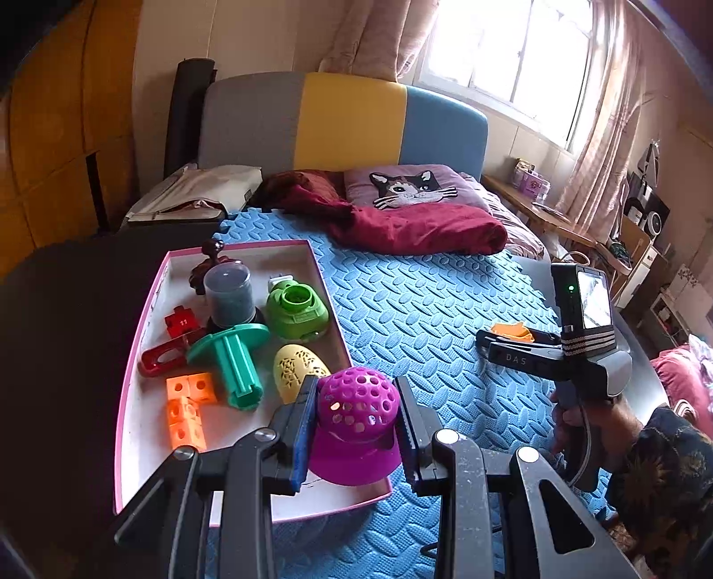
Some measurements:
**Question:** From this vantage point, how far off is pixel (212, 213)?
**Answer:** 0.489 meters

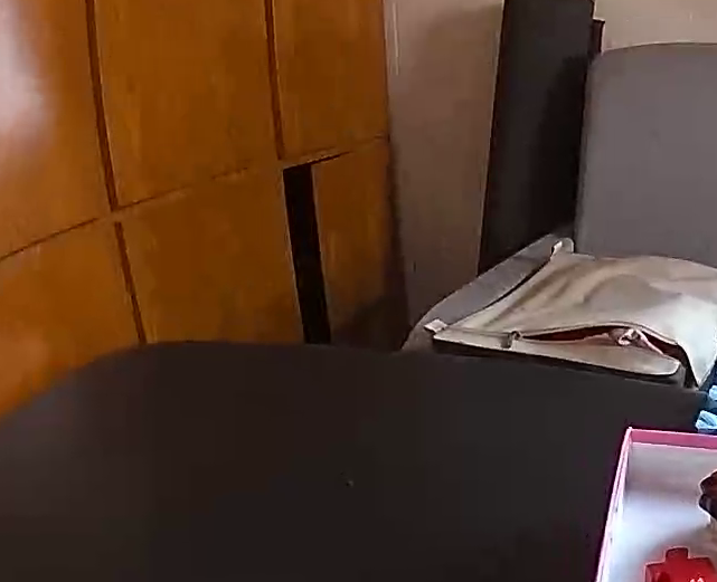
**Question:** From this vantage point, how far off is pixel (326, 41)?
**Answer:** 1.319 meters

